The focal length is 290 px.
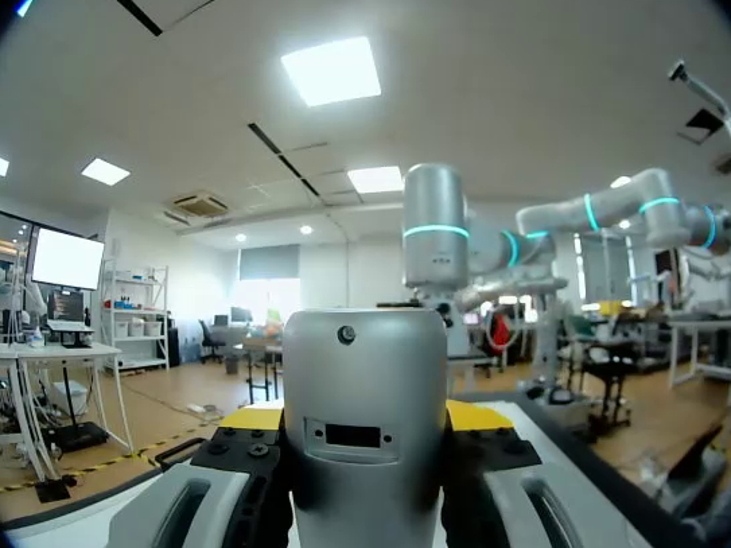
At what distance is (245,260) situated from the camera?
540.9 cm

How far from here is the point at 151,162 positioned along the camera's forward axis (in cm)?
235.1

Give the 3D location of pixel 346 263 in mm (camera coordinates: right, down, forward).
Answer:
(-347, -198, 5256)

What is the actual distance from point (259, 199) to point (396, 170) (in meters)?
1.999

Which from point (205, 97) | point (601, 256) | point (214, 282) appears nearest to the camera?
point (205, 97)

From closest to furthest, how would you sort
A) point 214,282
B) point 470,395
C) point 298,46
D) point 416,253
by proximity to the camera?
point 416,253 → point 470,395 → point 298,46 → point 214,282

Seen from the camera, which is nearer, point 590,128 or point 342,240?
point 590,128

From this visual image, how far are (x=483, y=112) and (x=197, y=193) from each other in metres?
3.576

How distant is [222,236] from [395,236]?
3294 mm

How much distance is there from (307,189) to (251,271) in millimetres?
2550

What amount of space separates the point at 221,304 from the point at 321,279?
229.9cm

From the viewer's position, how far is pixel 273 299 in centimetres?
524.1

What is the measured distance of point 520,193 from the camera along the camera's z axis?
3.544m

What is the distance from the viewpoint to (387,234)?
17.284 ft

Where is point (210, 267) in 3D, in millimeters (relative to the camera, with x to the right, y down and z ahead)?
(-3208, -153, 5305)

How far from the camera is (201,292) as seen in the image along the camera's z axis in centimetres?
499.7

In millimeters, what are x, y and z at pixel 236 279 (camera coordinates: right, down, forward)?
(-2632, 100, 5403)

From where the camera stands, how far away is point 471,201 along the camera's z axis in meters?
3.897

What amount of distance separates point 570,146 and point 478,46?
1.702m

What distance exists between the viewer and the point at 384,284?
16.860 ft

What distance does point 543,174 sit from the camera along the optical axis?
2.947 metres

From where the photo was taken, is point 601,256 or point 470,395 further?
point 601,256

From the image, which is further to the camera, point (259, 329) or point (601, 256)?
point (601, 256)
